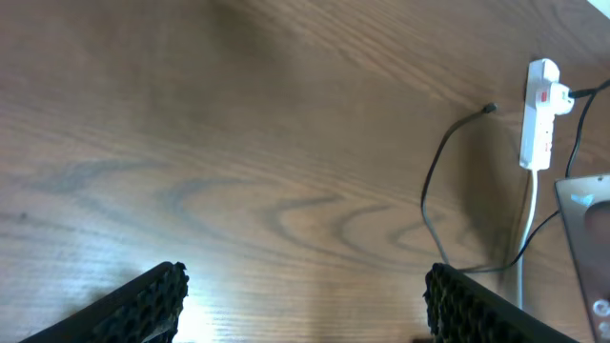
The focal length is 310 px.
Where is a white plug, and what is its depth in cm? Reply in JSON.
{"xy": [549, 101], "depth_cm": 53.5}
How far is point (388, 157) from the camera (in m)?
0.444
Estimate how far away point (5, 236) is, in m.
0.269
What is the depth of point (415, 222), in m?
0.465
